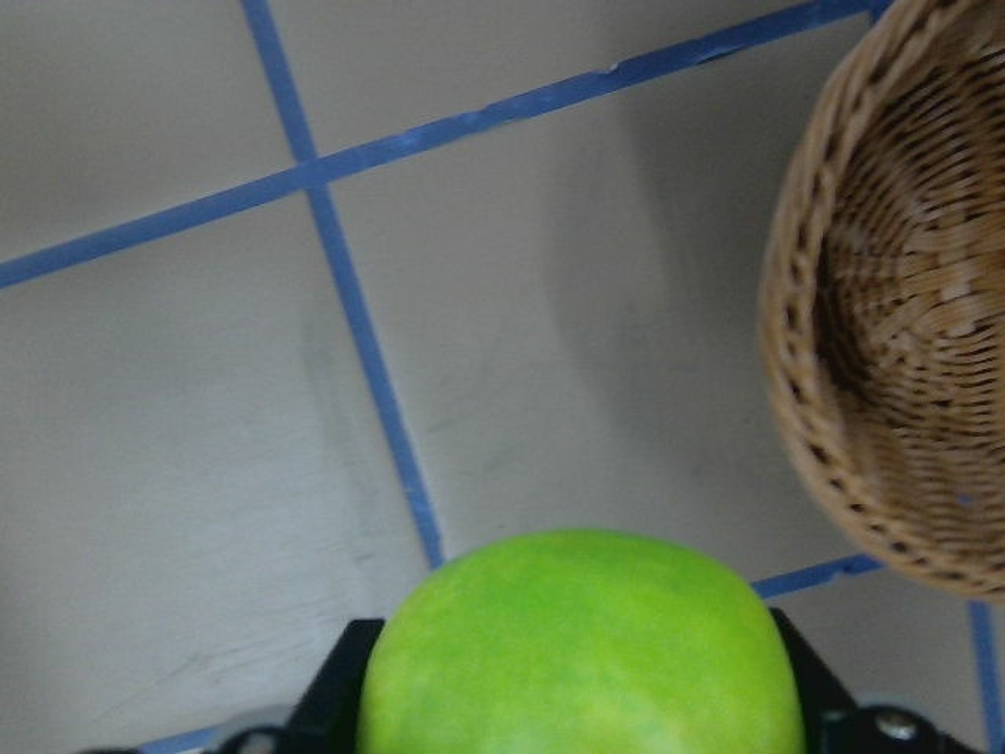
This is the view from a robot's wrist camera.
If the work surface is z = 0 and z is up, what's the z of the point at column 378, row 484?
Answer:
0.0 centimetres
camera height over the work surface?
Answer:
31.0 centimetres
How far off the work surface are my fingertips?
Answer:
16.7 centimetres
